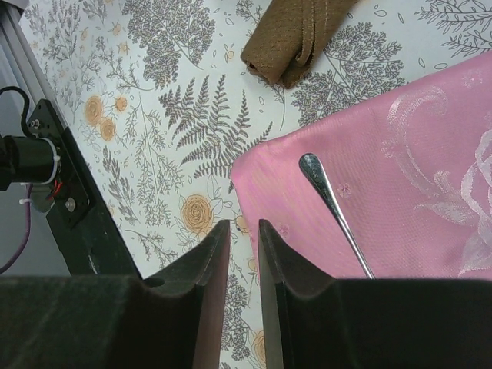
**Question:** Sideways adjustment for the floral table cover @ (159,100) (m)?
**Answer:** left 0.096 metres

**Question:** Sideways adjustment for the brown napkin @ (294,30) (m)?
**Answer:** right 0.038 metres

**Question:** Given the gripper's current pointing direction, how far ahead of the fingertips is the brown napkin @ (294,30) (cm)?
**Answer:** 16.2 centimetres

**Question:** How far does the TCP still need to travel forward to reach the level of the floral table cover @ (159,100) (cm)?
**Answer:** 20.8 centimetres

